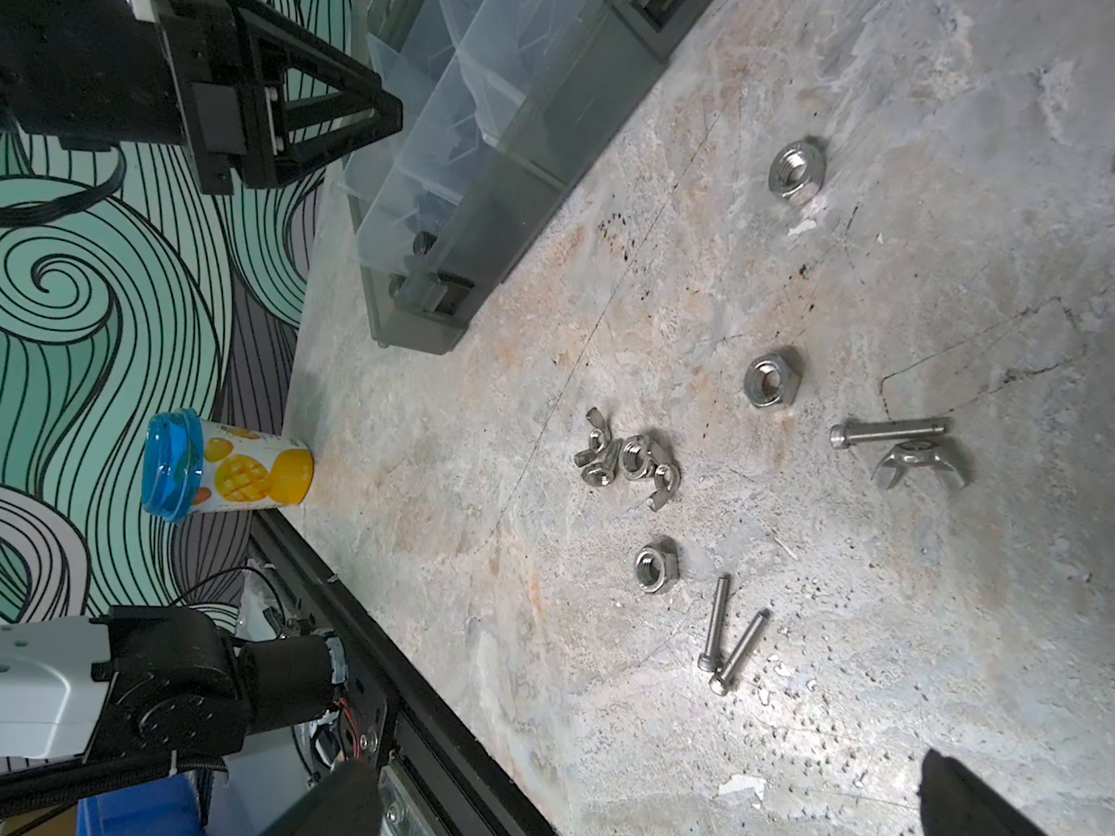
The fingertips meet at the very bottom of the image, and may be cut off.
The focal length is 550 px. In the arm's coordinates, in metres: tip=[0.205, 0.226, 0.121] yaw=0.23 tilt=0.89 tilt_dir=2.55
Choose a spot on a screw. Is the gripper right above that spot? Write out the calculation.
Screw: at (711, 658)
Where the gripper would land: (864, 684)
Error right in the picture ≈ -0.058 m
Error up in the picture ≈ 0.002 m
Picture right, in the arm's axes = (cos(yaw), sin(yaw)) = (cos(0.23), sin(0.23)) = (0.974, 0.228)
Picture up, in the arm's axes = (-sin(yaw), cos(yaw)) = (-0.228, 0.974)
Move = error right × picture right + error up × picture up = -0.058 × (0.974, 0.228) + 0.002 × (-0.228, 0.974) = (-0.057, -0.011) m
New position = tip + move = (0.205, 0.226) + (-0.057, -0.011) = (0.148, 0.215) m
Distance to move = √((-0.057)² + (-0.011)²) = 0.058 m
Lined up (within 0.02 m)? 0.058 ≥ 0.02, so no
